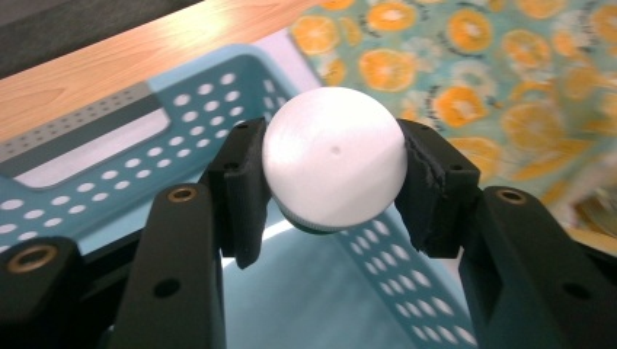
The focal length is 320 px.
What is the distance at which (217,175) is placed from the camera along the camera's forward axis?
0.076 metres

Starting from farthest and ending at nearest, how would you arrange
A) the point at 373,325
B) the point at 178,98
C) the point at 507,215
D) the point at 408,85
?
the point at 408,85, the point at 373,325, the point at 178,98, the point at 507,215

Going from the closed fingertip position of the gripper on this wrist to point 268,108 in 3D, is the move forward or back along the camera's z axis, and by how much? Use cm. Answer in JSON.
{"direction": "forward", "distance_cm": 10.2}

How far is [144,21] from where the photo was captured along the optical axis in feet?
3.788

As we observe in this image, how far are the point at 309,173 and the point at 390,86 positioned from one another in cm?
22.3

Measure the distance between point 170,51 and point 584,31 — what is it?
41.5 cm

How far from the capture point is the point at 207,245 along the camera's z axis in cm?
6.1

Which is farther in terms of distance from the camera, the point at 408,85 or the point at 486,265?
the point at 408,85

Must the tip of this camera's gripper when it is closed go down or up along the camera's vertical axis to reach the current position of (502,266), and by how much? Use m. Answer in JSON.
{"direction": "down", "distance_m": 0.021}

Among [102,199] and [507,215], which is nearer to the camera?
[507,215]

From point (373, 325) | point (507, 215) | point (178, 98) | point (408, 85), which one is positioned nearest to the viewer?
point (507, 215)

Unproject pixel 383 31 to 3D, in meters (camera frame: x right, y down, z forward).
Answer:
(0.072, -0.138, 0.303)

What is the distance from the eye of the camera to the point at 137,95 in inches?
6.49

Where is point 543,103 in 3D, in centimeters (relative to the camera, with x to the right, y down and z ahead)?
(21.0, -6.3, 28.0)

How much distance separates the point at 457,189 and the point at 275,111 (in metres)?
0.149

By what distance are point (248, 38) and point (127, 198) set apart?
0.198 meters

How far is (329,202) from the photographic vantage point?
8.1cm

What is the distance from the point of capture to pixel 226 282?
0.674 ft

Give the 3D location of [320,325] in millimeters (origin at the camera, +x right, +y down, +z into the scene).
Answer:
(8, 95, 200)

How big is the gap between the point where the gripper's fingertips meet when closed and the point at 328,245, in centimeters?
12.5

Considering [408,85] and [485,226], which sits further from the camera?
[408,85]

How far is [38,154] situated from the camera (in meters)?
0.156

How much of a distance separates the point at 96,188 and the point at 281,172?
0.559 feet

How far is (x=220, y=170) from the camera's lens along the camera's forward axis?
76mm

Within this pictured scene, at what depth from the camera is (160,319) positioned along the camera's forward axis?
43 mm

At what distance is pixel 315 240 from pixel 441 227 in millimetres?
154

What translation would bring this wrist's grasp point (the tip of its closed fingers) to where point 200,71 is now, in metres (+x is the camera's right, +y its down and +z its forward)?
(-0.065, -0.053, 0.067)
